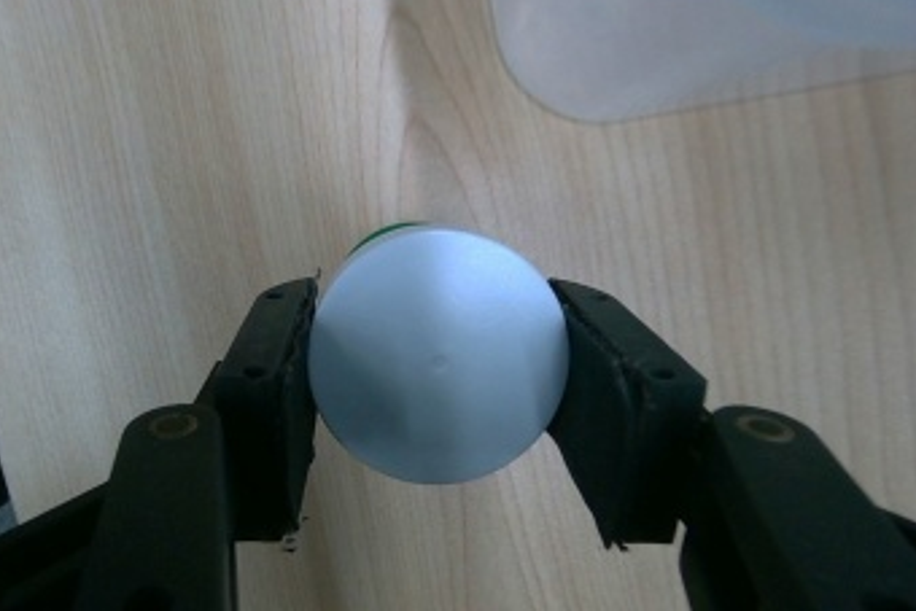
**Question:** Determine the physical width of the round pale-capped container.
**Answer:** My estimate is 0.039 meters.

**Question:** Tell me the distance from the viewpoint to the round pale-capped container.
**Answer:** I'd say 0.087 meters.

